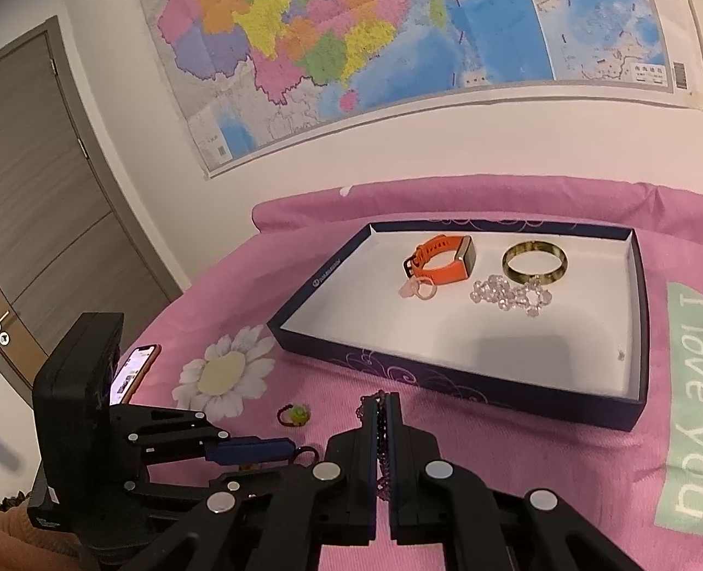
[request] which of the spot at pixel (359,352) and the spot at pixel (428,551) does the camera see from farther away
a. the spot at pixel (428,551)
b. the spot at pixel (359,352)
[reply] b
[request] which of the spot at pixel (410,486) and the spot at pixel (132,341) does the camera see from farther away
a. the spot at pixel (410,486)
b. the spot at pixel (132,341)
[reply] b
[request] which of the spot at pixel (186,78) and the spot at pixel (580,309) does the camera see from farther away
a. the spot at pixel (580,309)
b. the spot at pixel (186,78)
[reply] b
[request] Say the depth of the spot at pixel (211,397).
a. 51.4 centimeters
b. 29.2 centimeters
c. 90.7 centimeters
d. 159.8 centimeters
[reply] b
